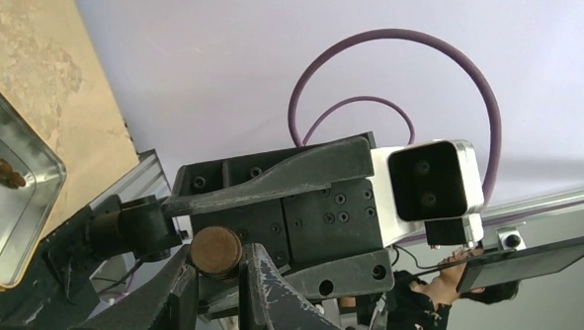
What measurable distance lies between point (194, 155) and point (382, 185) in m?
0.66

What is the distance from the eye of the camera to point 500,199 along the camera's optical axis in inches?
33.08

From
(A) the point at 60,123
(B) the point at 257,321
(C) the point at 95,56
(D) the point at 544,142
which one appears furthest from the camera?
(D) the point at 544,142

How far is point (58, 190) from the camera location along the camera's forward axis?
1.612 ft

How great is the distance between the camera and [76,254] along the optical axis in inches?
21.75

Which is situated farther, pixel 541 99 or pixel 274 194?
pixel 541 99

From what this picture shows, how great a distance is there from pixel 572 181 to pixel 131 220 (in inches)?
30.40

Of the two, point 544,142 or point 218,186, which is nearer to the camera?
point 218,186

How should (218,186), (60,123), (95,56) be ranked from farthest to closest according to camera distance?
(95,56) → (60,123) → (218,186)

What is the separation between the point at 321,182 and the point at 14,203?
441mm

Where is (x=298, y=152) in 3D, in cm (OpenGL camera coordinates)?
(0.3, 0.6, -22.3)

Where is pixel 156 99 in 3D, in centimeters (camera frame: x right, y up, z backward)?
(-27.1, 13.1, -82.6)

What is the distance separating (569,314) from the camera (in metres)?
2.72

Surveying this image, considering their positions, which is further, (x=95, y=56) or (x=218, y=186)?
(x=95, y=56)

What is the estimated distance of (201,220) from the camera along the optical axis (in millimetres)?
222

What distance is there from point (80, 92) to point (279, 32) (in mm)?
359

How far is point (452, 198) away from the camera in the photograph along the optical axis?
23.4 cm

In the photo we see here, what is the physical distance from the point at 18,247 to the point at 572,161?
0.89 meters

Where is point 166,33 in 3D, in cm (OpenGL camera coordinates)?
(-23.7, 24.7, -78.3)

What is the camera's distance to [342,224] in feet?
0.76

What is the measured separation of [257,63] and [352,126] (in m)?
0.21

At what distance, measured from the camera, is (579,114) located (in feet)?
2.57

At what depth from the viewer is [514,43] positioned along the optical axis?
75.3 centimetres
